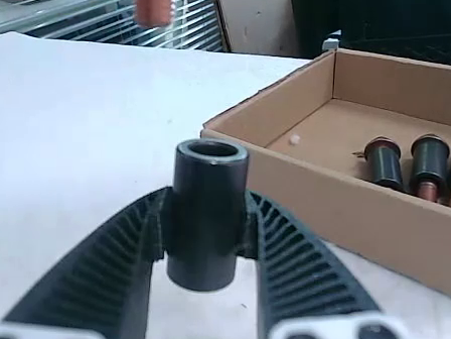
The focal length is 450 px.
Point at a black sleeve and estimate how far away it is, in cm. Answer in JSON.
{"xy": [208, 178], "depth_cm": 11.6}
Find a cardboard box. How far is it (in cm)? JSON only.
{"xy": [298, 167], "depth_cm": 22.8}
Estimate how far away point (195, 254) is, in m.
0.123
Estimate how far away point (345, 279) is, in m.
0.092
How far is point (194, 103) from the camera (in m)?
0.424
